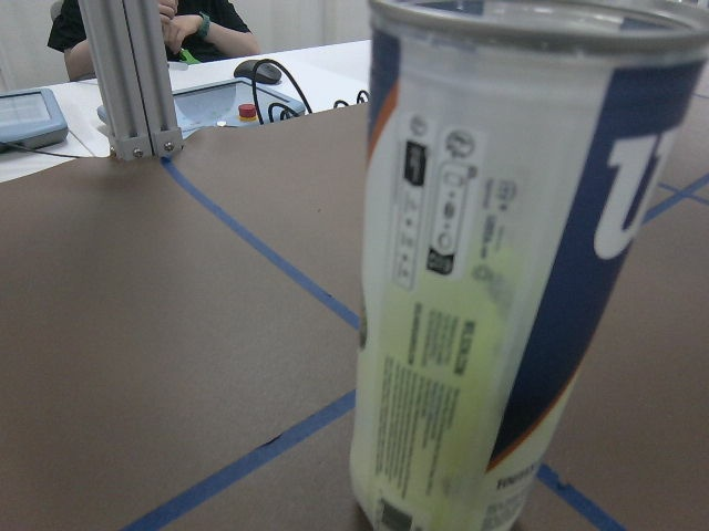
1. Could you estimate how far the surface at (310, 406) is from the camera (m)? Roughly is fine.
It's 0.28 m away.
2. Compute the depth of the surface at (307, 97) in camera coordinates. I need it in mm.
It's about 1048 mm away.
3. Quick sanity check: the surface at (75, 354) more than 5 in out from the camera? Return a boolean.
true
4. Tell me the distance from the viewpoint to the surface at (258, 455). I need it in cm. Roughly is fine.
26 cm, roughly.
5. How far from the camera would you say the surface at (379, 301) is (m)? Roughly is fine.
I'd say 0.16 m.
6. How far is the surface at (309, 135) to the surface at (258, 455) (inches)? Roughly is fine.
17 in or so.
